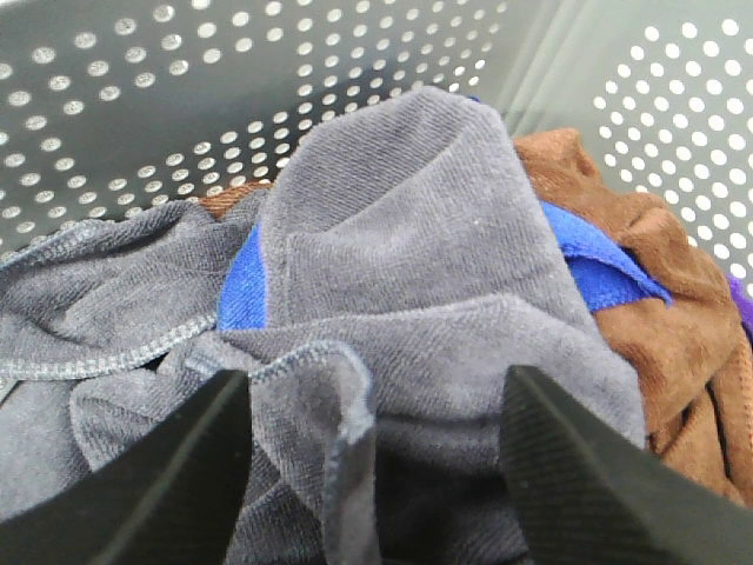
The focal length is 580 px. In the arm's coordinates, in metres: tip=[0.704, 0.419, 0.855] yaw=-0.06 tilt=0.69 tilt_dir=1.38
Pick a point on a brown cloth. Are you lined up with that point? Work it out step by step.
Brown cloth: at (671, 331)
Going straight down, the gripper lands at: (373, 409)
Error right in the image ~ 0.105 m
Error up in the image ~ 0.030 m
Image right, in the arm's axes = (cos(yaw), sin(yaw)) = (cos(-0.06), sin(-0.06)) = (0.998, -0.060)
Image up, in the arm's axes = (-sin(yaw), cos(yaw)) = (0.060, 0.998)
Move = error right * image right + error up * image up = 0.105 * (0.998, -0.060) + 0.030 * (0.060, 0.998) = (0.107, 0.024) m
New position = tip + move = (0.704, 0.419) + (0.107, 0.024) = (0.811, 0.443) m
Length of the move = sqrt(0.107**2 + 0.024**2) = 0.110 m
Lined up (within 0.02 m)? 0.110 >= 0.02, so no
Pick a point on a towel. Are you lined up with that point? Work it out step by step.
Towel: at (400, 271)
Going straight down, the gripper lands at: (373, 409)
Error right in the image ~ 0.012 m
Error up in the image ~ 0.041 m
Image right, in the arm's axes = (cos(yaw), sin(yaw)) = (cos(-0.06), sin(-0.06)) = (0.998, -0.060)
Image up, in the arm's axes = (-sin(yaw), cos(yaw)) = (0.060, 0.998)
Move = error right * image right + error up * image up = 0.012 * (0.998, -0.060) + 0.041 * (0.060, 0.998) = (0.014, 0.040) m
New position = tip + move = (0.704, 0.419) + (0.014, 0.040) = (0.718, 0.459) m
Length of the move = sqrt(0.014**2 + 0.040**2) = 0.042 m
Lined up (within 0.02 m)? 0.042 >= 0.02, so no
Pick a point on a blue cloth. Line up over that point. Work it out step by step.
Blue cloth: at (594, 265)
Going straight down, the gripper lands at: (373, 409)
Error right in the image ~ 0.078 m
Error up in the image ~ 0.051 m
Image right, in the arm's axes = (cos(yaw), sin(yaw)) = (cos(-0.06), sin(-0.06)) = (0.998, -0.060)
Image up, in the arm's axes = (-sin(yaw), cos(yaw)) = (0.060, 0.998)
Move = error right * image right + error up * image up = 0.078 * (0.998, -0.060) + 0.051 * (0.060, 0.998) = (0.081, 0.046) m
New position = tip + move = (0.704, 0.419) + (0.081, 0.046) = (0.785, 0.465) m
Length of the move = sqrt(0.081**2 + 0.046**2) = 0.093 m
Lined up to begin with (within 0.02 m)? 0.093 >= 0.02, so no
